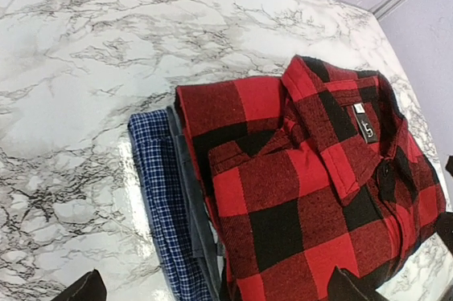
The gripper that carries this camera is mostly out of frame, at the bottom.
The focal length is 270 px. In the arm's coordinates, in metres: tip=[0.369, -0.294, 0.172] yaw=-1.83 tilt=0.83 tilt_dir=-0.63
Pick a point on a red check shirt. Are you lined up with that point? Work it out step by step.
Red check shirt: pixel (306, 199)
Spot straight below the gripper: (154, 258)
Error right in the image: about 0.081 m
Error up in the image: about 0.042 m
Image right, in the arm's axes = (cos(yaw), sin(yaw)) = (cos(-1.83), sin(-1.83)) = (-0.256, -0.967)
Image up, in the arm's axes = (-sin(yaw), cos(yaw)) = (0.967, -0.256)
Move = error right * image right + error up * image up = 0.081 * (-0.256, -0.967) + 0.042 * (0.967, -0.256) = (0.020, -0.089) m
New position = tip + move = (0.369, -0.294) + (0.020, -0.089) = (0.389, -0.383) m
Distance to move = sqrt(0.020^2 + (-0.089)^2) = 0.091 m
Lined up (within 0.02 m)? 0.091 >= 0.02, so no
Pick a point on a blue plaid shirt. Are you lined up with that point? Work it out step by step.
Blue plaid shirt: pixel (153, 143)
Spot straight below the gripper: (154, 258)
Error right in the image: about -0.009 m
Error up in the image: about 0.101 m
Image right, in the arm's axes = (cos(yaw), sin(yaw)) = (cos(-1.83), sin(-1.83)) = (-0.256, -0.967)
Image up, in the arm's axes = (-sin(yaw), cos(yaw)) = (0.967, -0.256)
Move = error right * image right + error up * image up = -0.009 * (-0.256, -0.967) + 0.101 * (0.967, -0.256) = (0.100, -0.017) m
New position = tip + move = (0.369, -0.294) + (0.100, -0.017) = (0.469, -0.311) m
Distance to move = sqrt(0.100^2 + (-0.017)^2) = 0.101 m
Lined up (within 0.02 m)? 0.101 >= 0.02, so no
